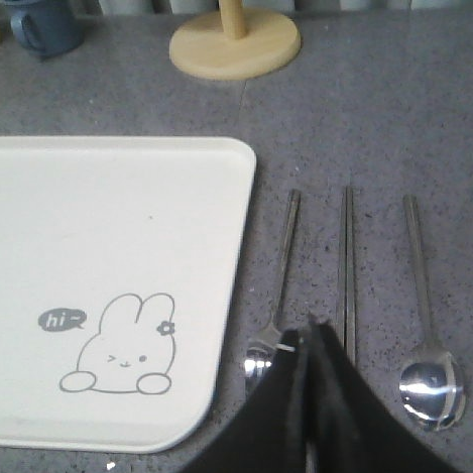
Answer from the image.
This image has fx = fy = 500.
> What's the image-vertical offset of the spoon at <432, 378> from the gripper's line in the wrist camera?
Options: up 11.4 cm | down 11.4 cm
down 11.4 cm
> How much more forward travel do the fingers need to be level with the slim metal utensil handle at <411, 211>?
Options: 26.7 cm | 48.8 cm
26.7 cm
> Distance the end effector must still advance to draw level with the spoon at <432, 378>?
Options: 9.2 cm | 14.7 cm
14.7 cm
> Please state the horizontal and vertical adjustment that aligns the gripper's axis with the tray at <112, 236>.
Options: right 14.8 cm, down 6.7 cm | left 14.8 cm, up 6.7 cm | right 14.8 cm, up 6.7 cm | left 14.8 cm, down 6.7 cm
left 14.8 cm, down 6.7 cm
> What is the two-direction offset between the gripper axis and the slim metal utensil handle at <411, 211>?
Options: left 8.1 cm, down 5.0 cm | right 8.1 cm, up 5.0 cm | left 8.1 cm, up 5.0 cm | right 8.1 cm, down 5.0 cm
right 8.1 cm, down 5.0 cm
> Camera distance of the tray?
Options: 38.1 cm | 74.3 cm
38.1 cm
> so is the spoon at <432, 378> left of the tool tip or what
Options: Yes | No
No
